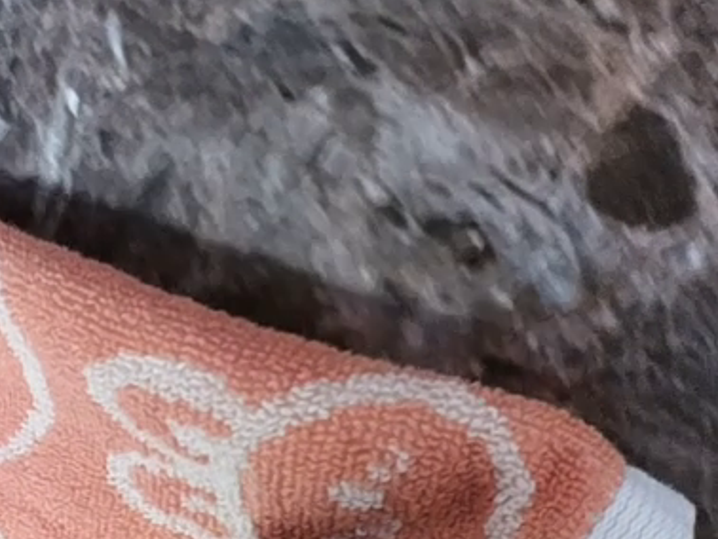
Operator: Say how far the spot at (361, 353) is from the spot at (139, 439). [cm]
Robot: 3.9 centimeters
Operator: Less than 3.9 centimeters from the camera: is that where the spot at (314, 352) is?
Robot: no
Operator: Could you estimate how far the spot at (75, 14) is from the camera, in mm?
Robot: 100 millimeters
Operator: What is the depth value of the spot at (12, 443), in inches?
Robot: 4.3 inches
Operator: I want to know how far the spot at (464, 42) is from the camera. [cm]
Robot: 8.6 centimeters
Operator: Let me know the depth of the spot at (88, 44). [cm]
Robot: 10.0 centimeters
